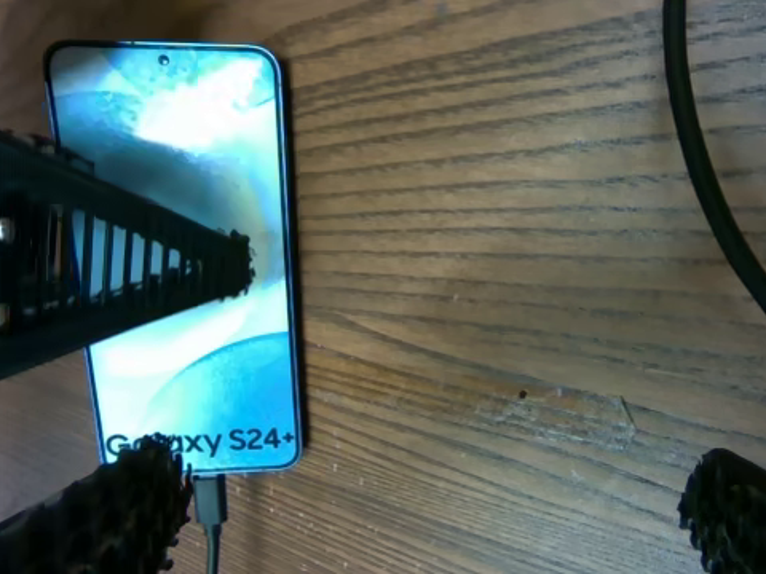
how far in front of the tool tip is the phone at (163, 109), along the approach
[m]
Close to 0.111 metres.
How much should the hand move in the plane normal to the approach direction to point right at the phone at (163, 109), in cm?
The gripper should go 9.7 centimetres left and 5.3 centimetres up.
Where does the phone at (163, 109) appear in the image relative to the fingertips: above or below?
In the image, the phone at (163, 109) is above the fingertips.
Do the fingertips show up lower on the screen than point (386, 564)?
No.
